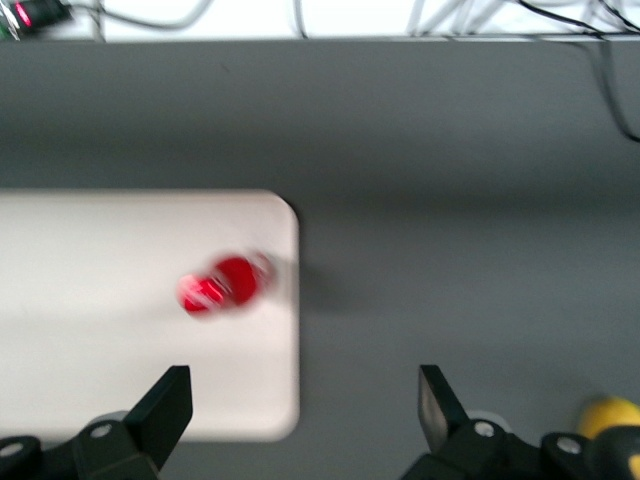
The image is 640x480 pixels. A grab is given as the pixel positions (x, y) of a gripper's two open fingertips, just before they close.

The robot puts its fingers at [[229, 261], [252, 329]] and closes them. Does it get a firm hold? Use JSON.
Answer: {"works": false, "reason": "slips"}

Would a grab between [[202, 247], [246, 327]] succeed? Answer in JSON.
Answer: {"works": true}

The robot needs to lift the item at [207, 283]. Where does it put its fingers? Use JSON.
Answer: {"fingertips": [[209, 254], [239, 319]]}

